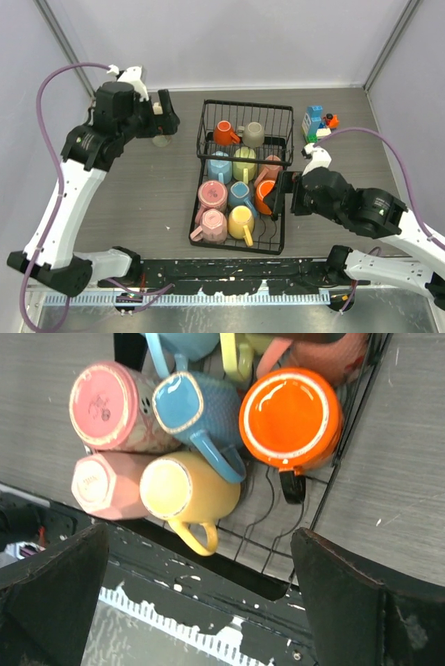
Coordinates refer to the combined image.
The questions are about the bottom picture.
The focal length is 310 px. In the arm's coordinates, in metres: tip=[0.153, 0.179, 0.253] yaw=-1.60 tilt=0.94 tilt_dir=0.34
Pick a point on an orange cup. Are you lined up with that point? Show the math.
Orange cup: at (292, 417)
Going straight down, the gripper lands at: (293, 508)
Gap right in the picture ≈ 0.018 m
Gap up in the picture ≈ 0.082 m
Picture right, in the arm's axes = (cos(yaw), sin(yaw)) = (cos(-1.60), sin(-1.60)) = (-0.029, -1.000)
Picture up, in the arm's axes = (-sin(yaw), cos(yaw)) = (1.000, -0.029)
Move = gap right × picture right + gap up × picture up = 0.018 × (-0.029, -1.000) + 0.082 × (1.000, -0.029) = (0.081, -0.020) m
Target = tip + move = (0.153, 0.179) + (0.081, -0.020) = (0.234, 0.159) m
Distance to move = √(0.081² + (-0.020)²) = 0.083 m
Lined up (within 0.02 m)? 0.083 ≥ 0.02, so no
